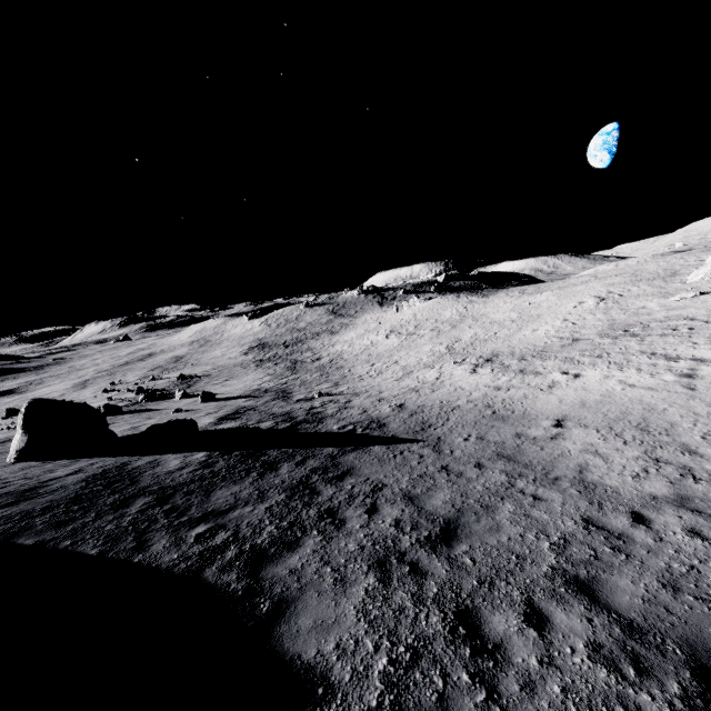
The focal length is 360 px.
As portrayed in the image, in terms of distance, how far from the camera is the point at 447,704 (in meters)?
4.20

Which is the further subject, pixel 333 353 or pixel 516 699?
pixel 333 353

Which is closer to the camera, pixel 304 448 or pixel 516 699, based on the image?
pixel 516 699

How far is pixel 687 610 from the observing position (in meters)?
5.33

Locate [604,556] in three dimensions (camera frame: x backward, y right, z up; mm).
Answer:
(-6645, 4662, -3748)

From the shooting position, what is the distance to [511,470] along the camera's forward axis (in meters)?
10.5

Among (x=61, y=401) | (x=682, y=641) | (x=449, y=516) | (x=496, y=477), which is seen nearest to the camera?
(x=682, y=641)

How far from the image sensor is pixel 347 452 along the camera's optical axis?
1302 cm

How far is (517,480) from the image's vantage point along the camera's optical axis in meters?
9.89

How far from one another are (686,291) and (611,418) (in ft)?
92.3

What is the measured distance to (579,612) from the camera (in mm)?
5402

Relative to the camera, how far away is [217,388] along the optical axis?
44281 millimetres

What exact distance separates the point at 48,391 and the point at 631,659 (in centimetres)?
8945

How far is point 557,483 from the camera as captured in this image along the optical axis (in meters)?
9.49

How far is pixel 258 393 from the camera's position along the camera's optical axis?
34594mm

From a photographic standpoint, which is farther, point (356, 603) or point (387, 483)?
point (387, 483)

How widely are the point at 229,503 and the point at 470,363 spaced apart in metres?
26.1

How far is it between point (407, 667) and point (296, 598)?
83.8 inches

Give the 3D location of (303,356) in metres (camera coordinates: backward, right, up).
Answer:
(-60.66, -8.81, -0.09)

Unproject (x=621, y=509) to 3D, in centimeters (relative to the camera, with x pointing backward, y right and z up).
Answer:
(-808, 605, -350)

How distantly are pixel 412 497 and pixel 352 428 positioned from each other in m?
7.10

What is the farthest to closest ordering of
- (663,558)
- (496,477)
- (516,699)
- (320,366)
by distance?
(320,366) → (496,477) → (663,558) → (516,699)

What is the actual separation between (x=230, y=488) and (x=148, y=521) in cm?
225
